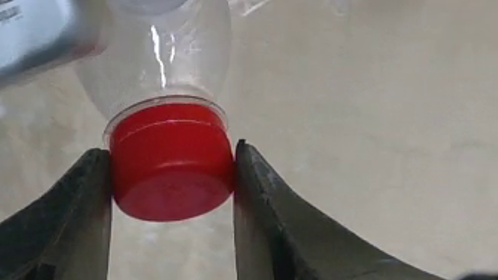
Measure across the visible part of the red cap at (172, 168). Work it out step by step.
Actual size ≈ 3.0 cm
Edge pixels: (167, 102), (176, 219)
Size in pixels = √((176 − 167)² + (219 − 102)²) = 117 px
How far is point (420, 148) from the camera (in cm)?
39.8
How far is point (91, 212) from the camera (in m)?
0.108
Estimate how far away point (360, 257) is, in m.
0.079
